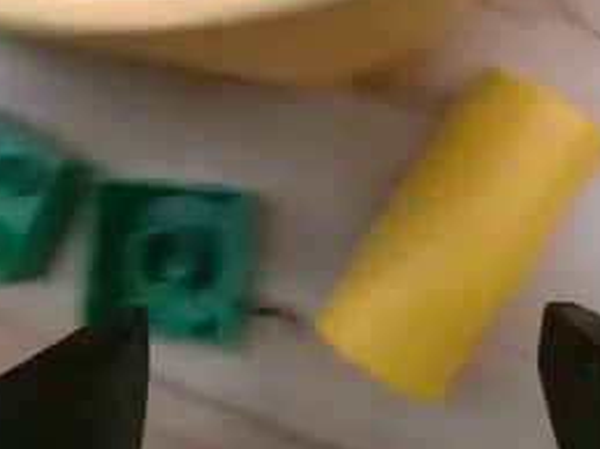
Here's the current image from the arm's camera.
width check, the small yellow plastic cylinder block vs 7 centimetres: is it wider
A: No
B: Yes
A
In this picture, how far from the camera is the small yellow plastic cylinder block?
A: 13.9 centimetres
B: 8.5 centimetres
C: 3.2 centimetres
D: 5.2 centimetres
A
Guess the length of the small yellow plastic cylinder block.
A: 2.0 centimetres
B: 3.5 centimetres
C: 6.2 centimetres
C
